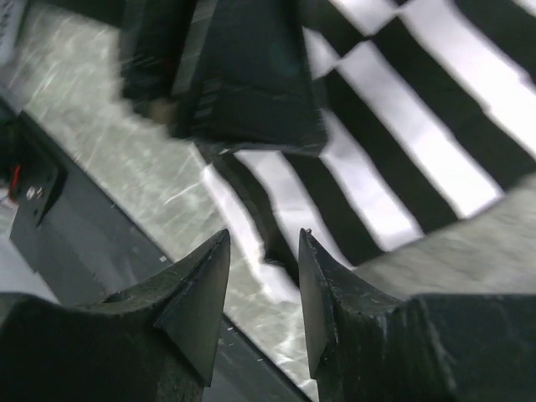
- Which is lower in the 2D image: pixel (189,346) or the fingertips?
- pixel (189,346)
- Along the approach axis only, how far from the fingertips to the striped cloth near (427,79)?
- 0.074 metres
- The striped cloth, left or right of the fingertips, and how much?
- right: 0.083 metres
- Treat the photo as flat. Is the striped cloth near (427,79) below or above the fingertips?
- above
